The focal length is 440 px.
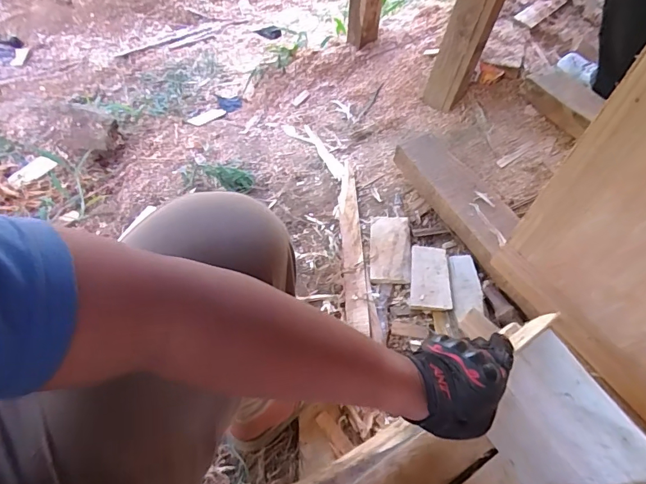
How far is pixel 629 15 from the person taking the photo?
1.108 metres

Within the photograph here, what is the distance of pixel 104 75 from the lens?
184.2 centimetres

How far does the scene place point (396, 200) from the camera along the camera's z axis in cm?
111.5

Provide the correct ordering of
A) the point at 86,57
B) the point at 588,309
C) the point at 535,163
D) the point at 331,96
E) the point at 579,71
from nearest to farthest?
1. the point at 588,309
2. the point at 535,163
3. the point at 579,71
4. the point at 331,96
5. the point at 86,57

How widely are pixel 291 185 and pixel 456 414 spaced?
2.842ft

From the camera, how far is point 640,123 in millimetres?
551

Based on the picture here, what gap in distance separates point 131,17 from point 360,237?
189.2cm

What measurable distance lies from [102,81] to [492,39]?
1483 millimetres

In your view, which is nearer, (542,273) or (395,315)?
(542,273)

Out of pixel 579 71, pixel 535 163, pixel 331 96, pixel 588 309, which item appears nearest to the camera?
pixel 588 309

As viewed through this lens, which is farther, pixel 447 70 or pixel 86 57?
pixel 86 57

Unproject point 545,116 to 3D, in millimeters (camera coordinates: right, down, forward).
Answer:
(617, -349, 1224)

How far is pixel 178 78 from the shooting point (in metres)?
1.747

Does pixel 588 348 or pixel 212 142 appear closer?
pixel 588 348

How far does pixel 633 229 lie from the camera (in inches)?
24.72

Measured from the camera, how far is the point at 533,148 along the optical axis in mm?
1190

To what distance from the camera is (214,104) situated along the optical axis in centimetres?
167.3

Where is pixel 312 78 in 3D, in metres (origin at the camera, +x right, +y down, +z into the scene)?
(-0.039, -0.579, 1.559)

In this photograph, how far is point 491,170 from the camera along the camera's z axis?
46.07 inches

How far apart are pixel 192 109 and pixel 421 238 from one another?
1067mm

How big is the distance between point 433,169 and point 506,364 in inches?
25.52

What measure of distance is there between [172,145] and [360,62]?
69.8cm

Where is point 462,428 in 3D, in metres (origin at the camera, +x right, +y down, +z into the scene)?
(0.135, 0.180, 0.427)
